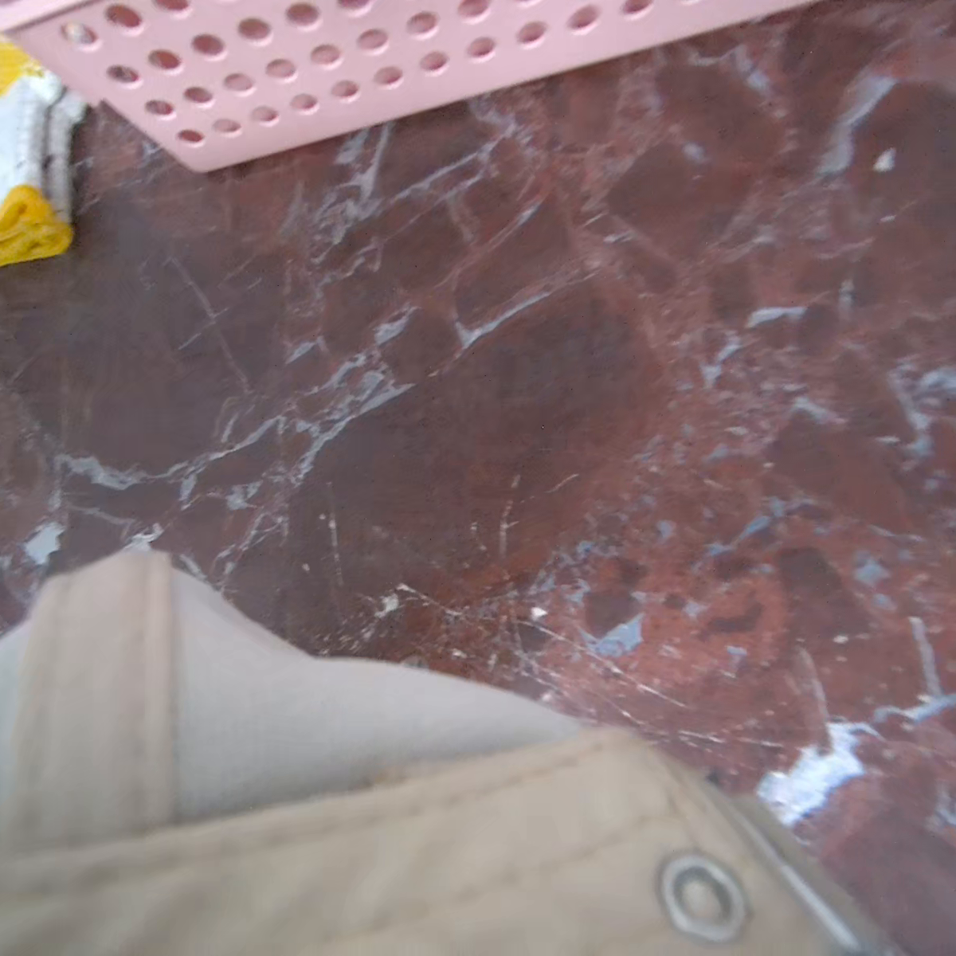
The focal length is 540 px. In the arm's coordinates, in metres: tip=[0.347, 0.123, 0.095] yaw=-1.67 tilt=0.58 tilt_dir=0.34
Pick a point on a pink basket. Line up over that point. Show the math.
Pink basket: at (241, 81)
Going straight down, the gripper lands at: (482, 660)
Error right in the image ~ -0.071 m
Error up in the image ~ 0.173 m
Image right, in the arm's axes = (cos(yaw), sin(yaw)) = (cos(-1.67), sin(-1.67)) = (-0.099, -0.995)
Image up, in the arm's axes = (-sin(yaw), cos(yaw)) = (0.995, -0.099)
Move = error right * image right + error up * image up = -0.071 * (-0.099, -0.995) + 0.173 * (0.995, -0.099) = (0.179, 0.054) m
Target = tip + move = (0.347, 0.123) + (0.179, 0.054) = (0.526, 0.177) m
Length of the move = sqrt(0.179**2 + 0.054**2) = 0.187 m
Lined up before the move (within 0.02 m)? 0.187 >= 0.02, so no
